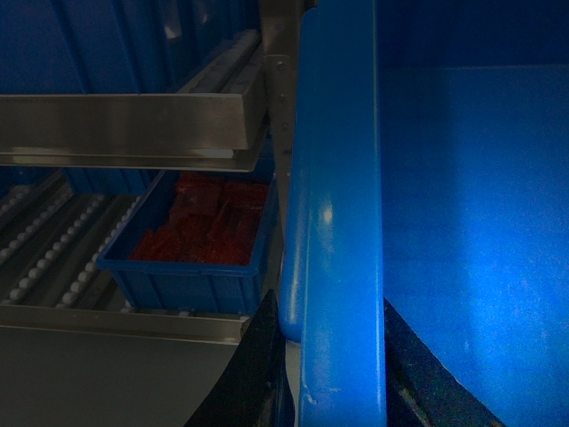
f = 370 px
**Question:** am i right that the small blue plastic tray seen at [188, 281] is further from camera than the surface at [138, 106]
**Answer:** yes

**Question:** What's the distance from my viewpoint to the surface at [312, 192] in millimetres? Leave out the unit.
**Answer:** 74

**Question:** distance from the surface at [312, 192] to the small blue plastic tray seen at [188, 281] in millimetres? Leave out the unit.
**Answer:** 781

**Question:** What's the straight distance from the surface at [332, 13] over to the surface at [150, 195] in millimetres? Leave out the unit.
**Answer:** 977

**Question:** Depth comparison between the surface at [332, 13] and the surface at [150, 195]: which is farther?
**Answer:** surface at [150, 195]

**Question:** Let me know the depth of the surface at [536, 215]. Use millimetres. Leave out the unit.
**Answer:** 227

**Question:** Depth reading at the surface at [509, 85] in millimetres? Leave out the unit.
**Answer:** 254

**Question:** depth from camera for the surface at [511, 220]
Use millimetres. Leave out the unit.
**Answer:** 229

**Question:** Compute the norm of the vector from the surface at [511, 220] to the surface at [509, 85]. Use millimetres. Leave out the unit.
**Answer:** 100

